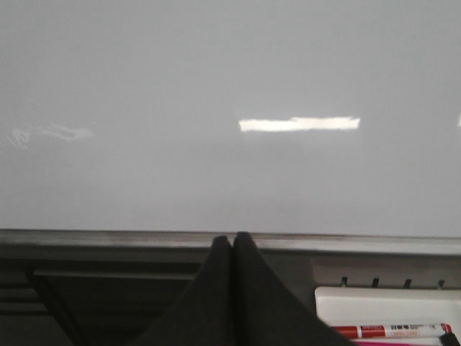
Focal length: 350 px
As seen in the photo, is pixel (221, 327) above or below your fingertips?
below
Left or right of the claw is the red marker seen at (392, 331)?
right
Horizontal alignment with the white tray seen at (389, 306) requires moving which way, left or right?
right
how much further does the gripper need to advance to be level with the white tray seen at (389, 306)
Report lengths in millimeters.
~268 mm
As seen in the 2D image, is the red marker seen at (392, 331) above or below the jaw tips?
below
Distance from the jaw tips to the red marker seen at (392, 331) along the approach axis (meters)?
~0.239 m
